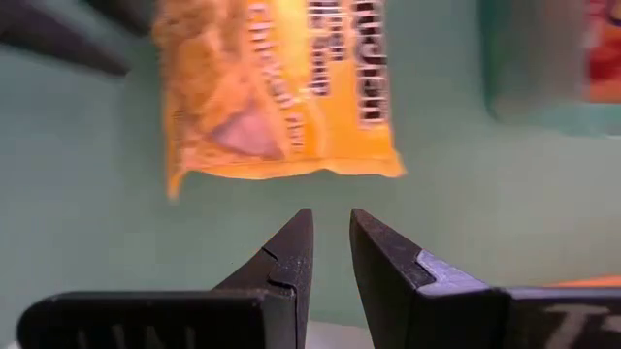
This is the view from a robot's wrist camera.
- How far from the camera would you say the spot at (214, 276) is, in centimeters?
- roughly 18.2 centimeters
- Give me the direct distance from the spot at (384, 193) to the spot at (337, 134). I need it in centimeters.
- roughly 6.3 centimeters
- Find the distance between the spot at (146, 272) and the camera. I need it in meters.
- roughly 0.176 meters
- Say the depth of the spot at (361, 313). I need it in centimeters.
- roughly 19.9 centimeters
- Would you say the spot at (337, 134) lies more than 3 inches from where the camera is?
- yes
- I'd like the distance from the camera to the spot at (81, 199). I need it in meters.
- roughly 0.166 meters
